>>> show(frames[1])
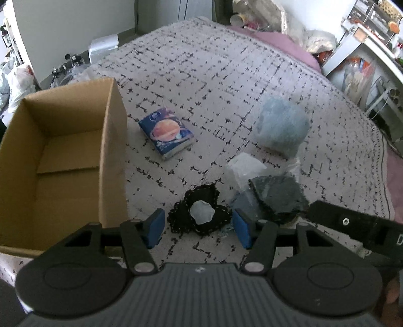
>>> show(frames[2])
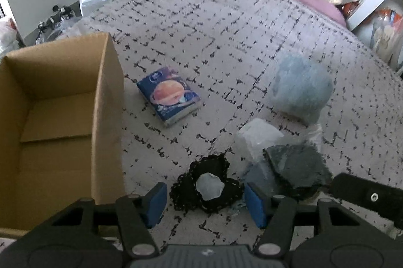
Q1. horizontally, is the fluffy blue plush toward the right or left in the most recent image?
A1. Right

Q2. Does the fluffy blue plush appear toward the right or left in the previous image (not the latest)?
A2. Right

